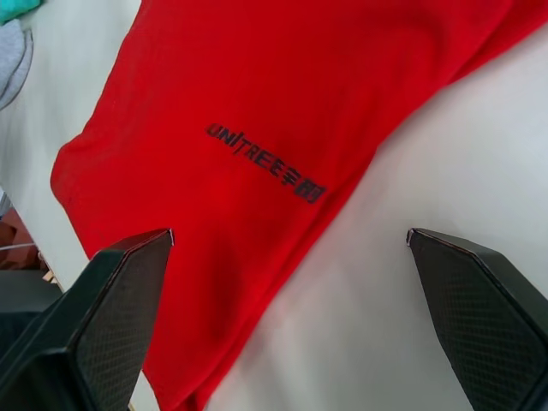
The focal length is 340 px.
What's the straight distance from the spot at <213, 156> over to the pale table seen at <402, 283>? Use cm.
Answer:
The distance is about 8.5 cm.
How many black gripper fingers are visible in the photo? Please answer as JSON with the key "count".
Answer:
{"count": 2}
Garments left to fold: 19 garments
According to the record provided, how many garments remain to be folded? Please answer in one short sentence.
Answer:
There are 19 garments left to fold.
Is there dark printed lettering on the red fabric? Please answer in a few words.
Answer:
Yes, there is.
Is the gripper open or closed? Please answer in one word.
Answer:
Open
